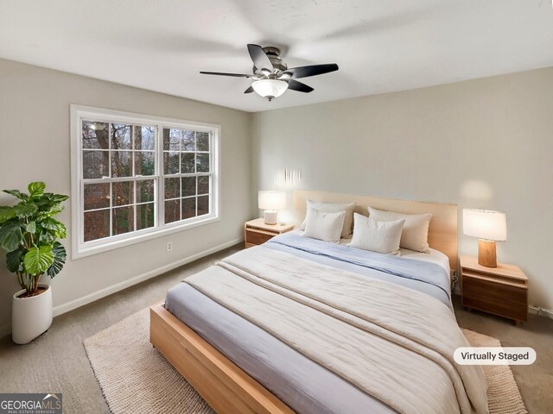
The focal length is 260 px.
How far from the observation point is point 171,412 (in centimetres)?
158

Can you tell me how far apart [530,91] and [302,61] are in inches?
86.1

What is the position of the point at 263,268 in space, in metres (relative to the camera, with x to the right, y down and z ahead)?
(-0.12, 0.55, 2.31)

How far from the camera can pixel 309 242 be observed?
3.09 metres

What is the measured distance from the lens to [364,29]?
172 cm

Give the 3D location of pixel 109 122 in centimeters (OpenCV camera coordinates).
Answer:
(-191, -96, 296)

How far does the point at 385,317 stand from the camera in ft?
5.22

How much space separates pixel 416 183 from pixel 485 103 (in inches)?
39.7

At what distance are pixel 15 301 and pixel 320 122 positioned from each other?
3.82 meters

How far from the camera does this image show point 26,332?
2.12m

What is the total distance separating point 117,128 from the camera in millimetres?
3057

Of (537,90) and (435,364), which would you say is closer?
(435,364)

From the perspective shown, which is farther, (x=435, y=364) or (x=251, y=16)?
(x=251, y=16)

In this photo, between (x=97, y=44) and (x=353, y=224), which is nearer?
(x=97, y=44)

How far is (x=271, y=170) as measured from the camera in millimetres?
4480

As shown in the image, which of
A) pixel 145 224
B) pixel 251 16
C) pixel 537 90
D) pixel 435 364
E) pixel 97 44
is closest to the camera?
pixel 435 364

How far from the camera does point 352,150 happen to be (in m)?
3.57

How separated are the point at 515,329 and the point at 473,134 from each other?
193cm

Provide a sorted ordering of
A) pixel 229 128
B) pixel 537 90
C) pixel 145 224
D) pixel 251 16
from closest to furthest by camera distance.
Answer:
pixel 251 16 < pixel 537 90 < pixel 145 224 < pixel 229 128

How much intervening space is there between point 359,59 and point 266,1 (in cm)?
109

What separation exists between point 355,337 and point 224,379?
772 millimetres

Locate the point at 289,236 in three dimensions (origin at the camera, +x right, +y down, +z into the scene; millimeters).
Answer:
(160, 380, 3301)

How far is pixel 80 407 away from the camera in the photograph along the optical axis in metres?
1.60
